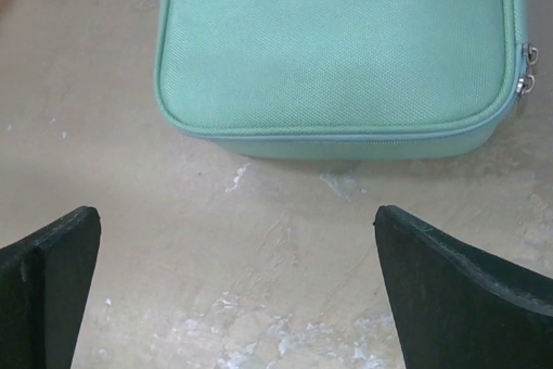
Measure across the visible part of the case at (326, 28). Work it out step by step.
Actual size ≈ 22.5 cm
Edge pixels: (161, 28), (526, 28)
Size in pixels = 526 - 161 = 365 px
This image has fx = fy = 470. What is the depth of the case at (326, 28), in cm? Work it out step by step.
Depth = focal length × actual size / size in pixels = 470 × 22.5 / 365 = 29.0 cm
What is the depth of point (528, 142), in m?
0.323
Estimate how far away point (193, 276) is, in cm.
39.0
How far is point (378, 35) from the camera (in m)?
0.272
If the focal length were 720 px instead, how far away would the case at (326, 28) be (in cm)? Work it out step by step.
Depth = focal length × actual size / size in pixels = 720 × 22.5 / 365 = 44.4 cm
